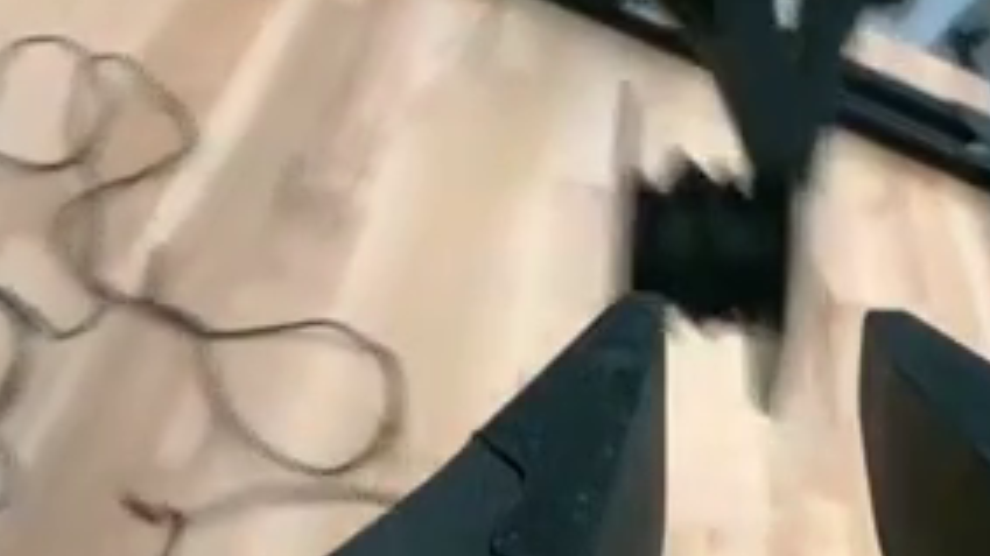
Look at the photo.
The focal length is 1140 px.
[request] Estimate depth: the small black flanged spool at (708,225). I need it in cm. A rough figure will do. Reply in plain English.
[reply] 23 cm from the camera.
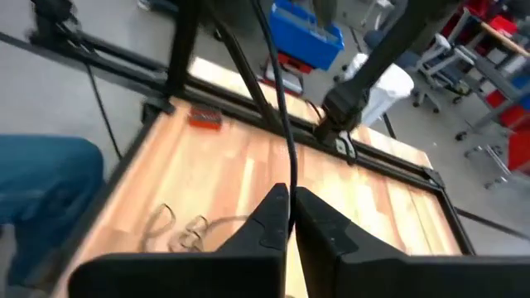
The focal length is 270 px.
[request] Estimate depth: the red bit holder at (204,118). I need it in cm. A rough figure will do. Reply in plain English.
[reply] 54 cm from the camera.
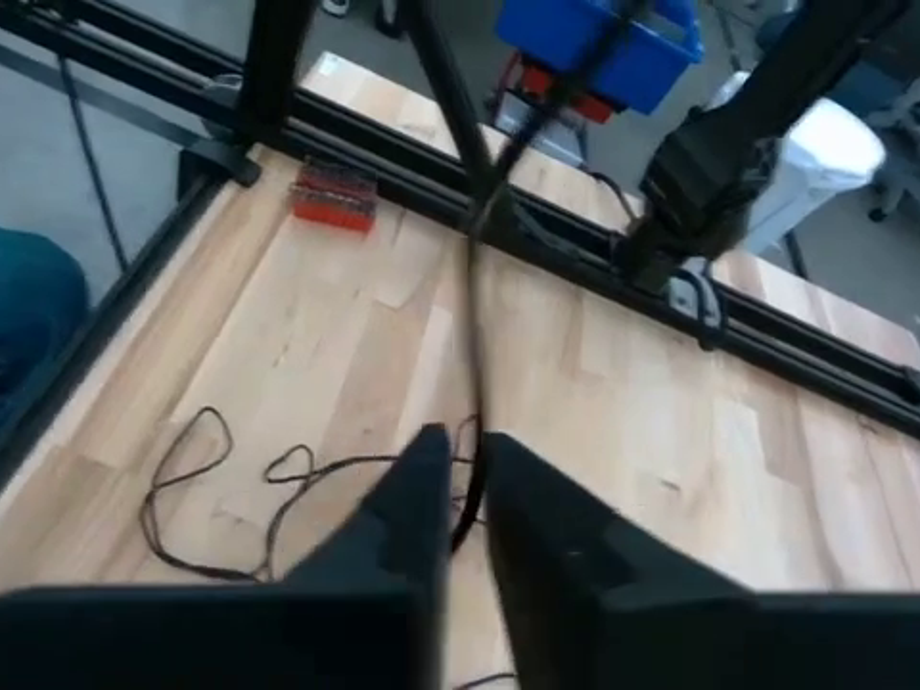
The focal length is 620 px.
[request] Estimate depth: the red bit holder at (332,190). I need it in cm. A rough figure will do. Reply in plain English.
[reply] 50 cm from the camera.
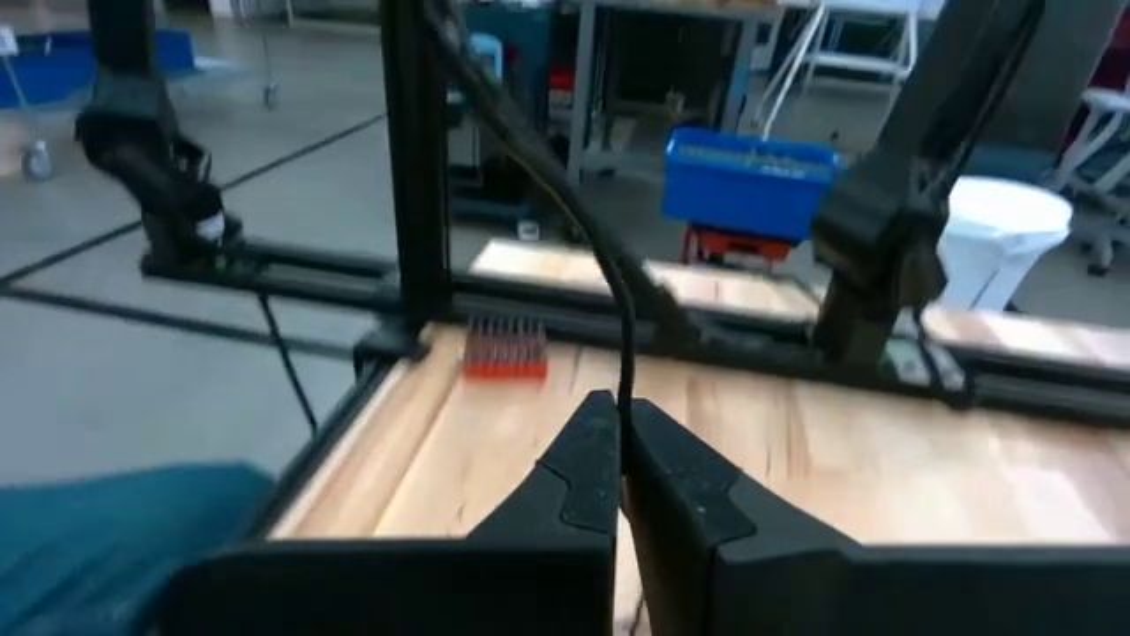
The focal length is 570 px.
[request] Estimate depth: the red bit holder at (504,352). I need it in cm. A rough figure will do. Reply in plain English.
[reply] 45 cm from the camera.
